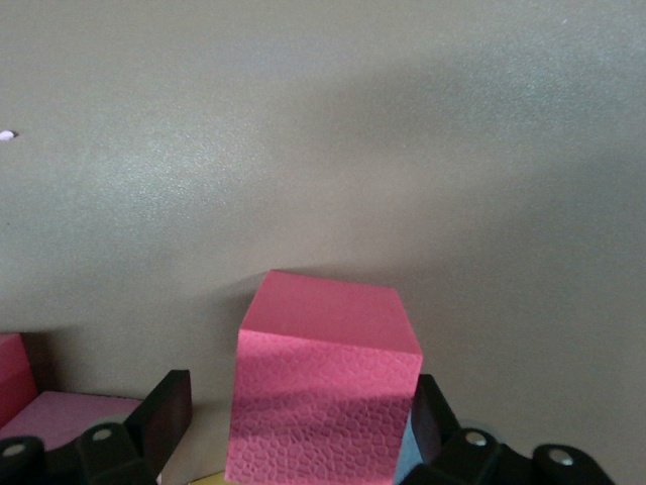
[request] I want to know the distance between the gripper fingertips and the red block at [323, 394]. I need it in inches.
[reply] approx. 1.6 inches
